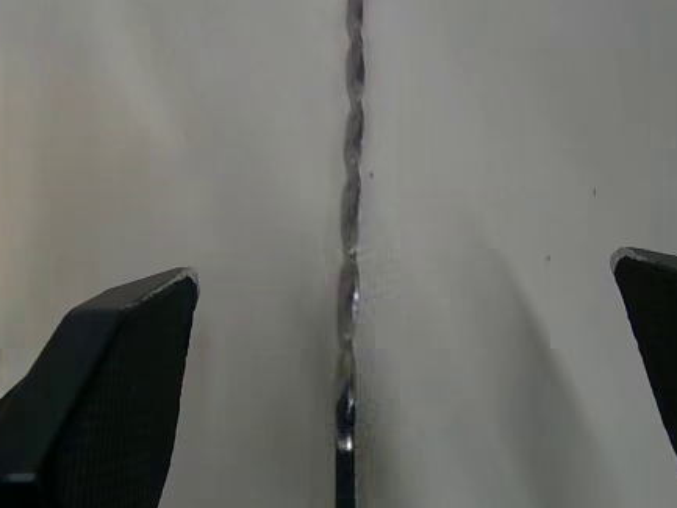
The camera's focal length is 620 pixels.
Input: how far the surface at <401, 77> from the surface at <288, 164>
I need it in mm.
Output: 41 mm
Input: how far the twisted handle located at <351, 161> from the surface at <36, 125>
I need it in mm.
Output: 80 mm
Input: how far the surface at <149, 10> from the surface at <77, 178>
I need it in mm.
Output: 57 mm
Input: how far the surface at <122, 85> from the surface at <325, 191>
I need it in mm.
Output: 63 mm
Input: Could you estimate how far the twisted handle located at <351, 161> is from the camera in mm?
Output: 154 mm
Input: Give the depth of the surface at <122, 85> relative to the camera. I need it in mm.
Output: 162 mm
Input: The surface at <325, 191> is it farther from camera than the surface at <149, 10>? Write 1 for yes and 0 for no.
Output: 0
